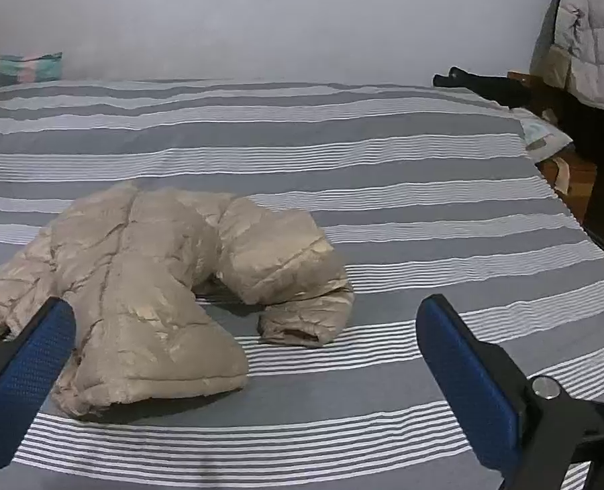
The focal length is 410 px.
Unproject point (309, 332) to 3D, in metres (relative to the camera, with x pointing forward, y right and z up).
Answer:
(0.616, 0.012, -0.132)

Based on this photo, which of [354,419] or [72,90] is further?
[72,90]

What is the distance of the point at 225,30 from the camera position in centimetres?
156.9

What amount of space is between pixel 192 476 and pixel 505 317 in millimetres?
583

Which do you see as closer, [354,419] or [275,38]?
[354,419]

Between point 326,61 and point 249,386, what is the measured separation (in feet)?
5.044

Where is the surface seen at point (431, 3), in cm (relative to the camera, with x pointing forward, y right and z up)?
(161.6, 64.2, 108.3)

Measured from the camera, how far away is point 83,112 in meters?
1.241

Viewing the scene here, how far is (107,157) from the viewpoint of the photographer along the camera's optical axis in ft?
3.667

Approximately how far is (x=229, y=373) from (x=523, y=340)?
19.77 inches

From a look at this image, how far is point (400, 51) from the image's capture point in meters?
1.720

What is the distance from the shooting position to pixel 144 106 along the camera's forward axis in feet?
4.299

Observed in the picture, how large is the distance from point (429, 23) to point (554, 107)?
79.9 cm

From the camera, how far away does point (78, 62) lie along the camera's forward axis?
1.539 metres

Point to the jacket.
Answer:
(136, 287)

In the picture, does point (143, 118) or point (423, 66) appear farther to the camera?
point (423, 66)

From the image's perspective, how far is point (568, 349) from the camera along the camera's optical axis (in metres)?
0.613

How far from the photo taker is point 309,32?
1622 millimetres
